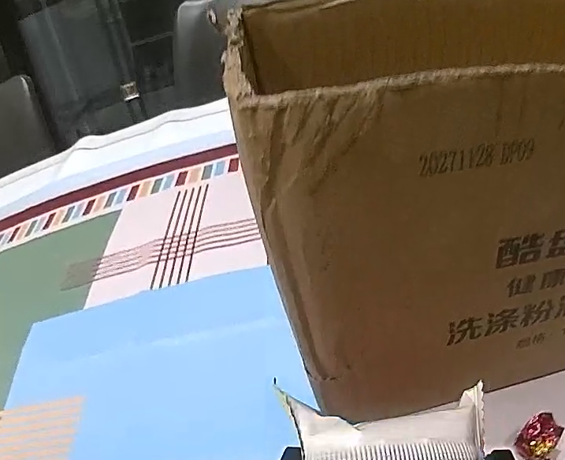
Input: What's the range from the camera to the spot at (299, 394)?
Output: The camera is 216 millimetres from the spot at (299, 394).
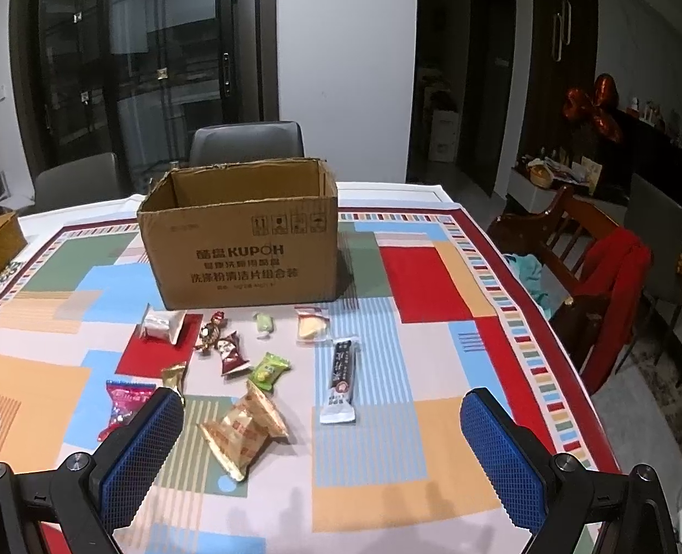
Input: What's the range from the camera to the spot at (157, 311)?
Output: The camera is 408 millimetres from the spot at (157, 311).
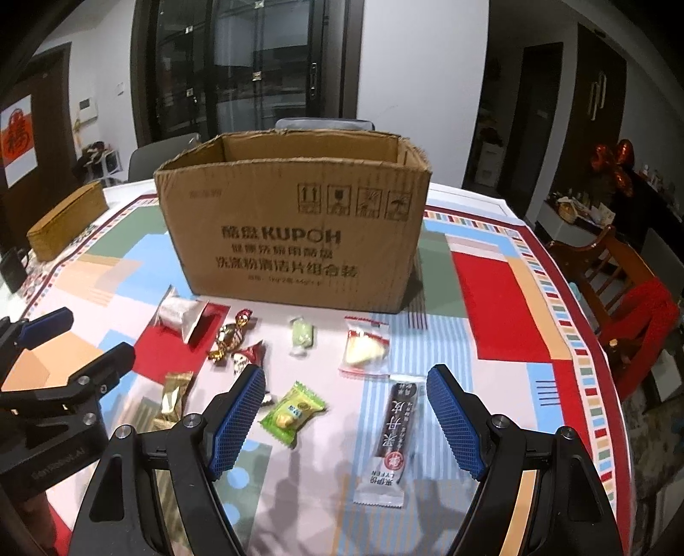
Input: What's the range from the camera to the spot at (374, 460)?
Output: The camera is 154 millimetres from the spot at (374, 460).
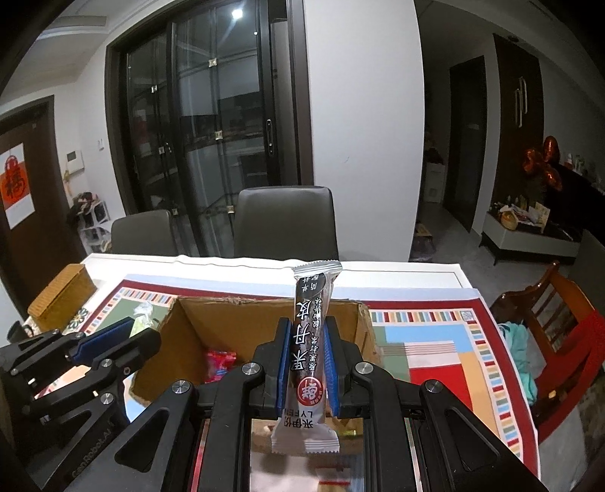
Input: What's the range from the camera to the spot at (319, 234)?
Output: The camera is 808 millimetres from the spot at (319, 234).
